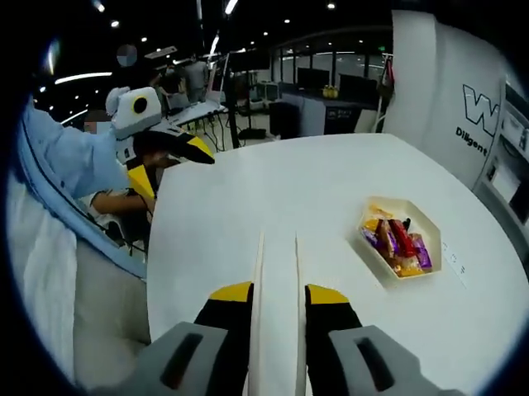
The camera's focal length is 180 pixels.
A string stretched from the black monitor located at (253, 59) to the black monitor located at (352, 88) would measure 201.9 cm.
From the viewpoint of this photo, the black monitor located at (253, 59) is 187.0 cm away.
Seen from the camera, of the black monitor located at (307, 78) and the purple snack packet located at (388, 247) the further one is the black monitor.
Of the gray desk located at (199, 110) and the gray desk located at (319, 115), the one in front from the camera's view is the gray desk located at (199, 110).
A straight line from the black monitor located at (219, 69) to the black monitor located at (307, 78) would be 234.5 cm long.
